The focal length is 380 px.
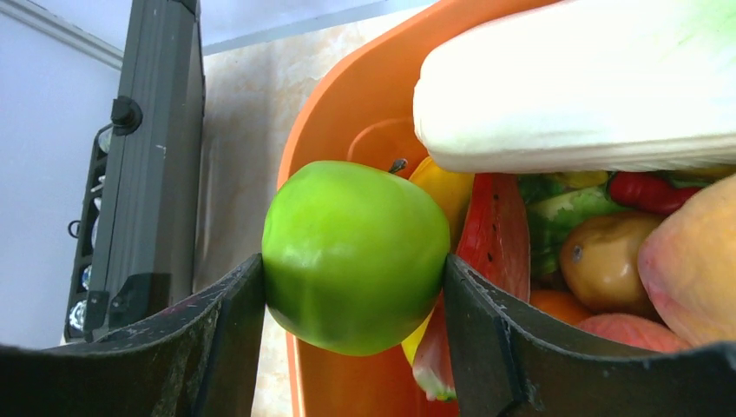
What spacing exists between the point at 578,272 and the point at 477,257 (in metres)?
0.050

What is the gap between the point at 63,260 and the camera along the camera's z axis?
0.685 metres

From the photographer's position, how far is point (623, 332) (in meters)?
0.138

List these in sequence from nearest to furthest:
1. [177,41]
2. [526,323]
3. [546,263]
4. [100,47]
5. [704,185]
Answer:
[526,323] < [704,185] < [546,263] < [177,41] < [100,47]

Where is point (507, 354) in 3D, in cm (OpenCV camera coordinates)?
(2.9, 3.0, 7.9)

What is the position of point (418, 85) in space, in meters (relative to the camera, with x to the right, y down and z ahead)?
(0.024, -0.059, 0.177)

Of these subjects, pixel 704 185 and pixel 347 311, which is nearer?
pixel 347 311

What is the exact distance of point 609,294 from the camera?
0.541 ft

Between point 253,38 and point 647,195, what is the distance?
521 mm

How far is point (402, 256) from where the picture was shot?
122 mm

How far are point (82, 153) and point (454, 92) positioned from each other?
2.569ft

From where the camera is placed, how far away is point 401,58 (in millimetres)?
194

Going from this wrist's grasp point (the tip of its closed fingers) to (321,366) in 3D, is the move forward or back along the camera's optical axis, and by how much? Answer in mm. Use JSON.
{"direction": "forward", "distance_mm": 31}

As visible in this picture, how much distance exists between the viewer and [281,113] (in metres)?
0.468

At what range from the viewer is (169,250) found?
27.9 centimetres

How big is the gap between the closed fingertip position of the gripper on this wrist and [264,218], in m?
0.318

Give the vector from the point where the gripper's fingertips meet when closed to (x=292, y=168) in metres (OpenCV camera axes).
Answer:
(-0.036, -0.043, 0.051)

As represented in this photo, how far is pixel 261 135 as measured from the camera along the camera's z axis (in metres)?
0.478

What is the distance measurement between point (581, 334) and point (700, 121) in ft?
0.311

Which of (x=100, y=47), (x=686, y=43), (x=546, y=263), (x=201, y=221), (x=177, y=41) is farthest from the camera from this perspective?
(x=100, y=47)

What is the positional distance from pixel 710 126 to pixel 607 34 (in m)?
0.045

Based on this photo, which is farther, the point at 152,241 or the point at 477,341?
the point at 152,241

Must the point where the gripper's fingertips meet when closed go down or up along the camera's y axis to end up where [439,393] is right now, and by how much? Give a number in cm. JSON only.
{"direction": "down", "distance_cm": 4.5}

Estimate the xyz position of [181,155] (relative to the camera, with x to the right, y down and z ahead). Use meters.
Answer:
(-0.155, -0.047, 0.311)

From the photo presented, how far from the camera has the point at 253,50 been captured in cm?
52.6

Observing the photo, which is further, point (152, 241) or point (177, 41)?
point (177, 41)

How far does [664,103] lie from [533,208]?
13.2 centimetres
